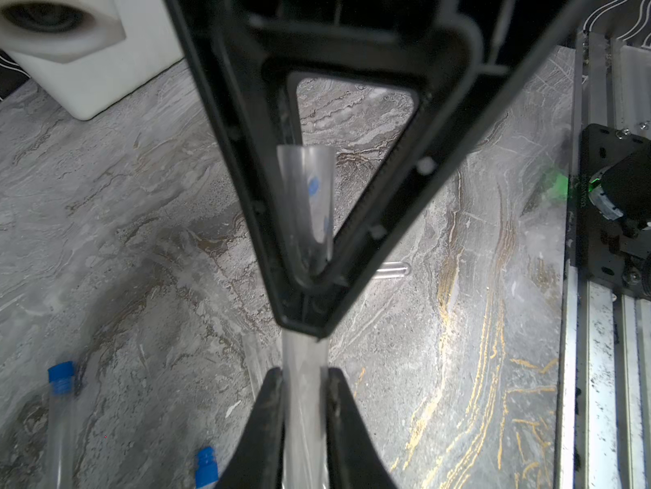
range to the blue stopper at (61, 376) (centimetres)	21.5
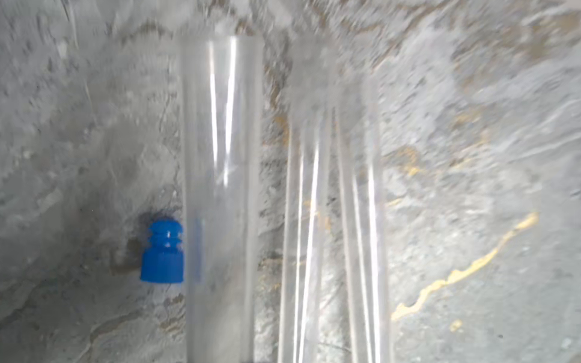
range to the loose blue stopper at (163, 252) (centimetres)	14.2
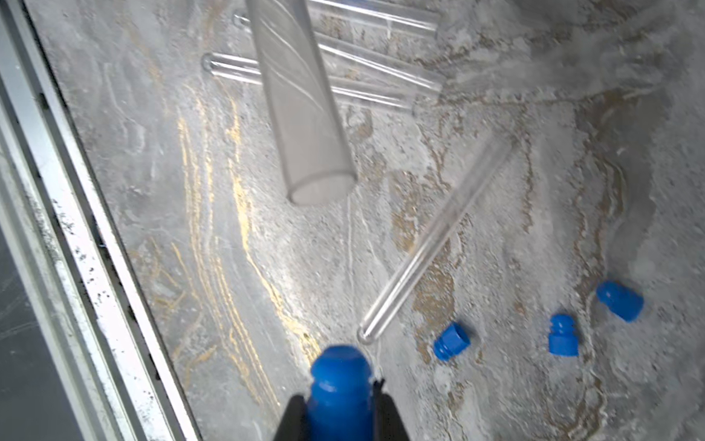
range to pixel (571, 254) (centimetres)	25.1
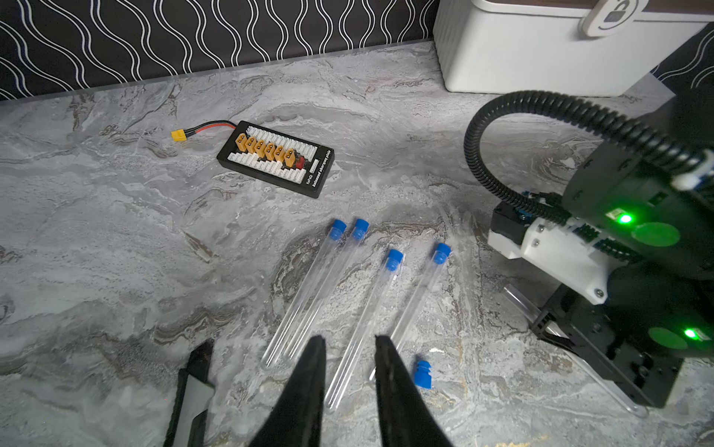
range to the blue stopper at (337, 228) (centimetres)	29.5
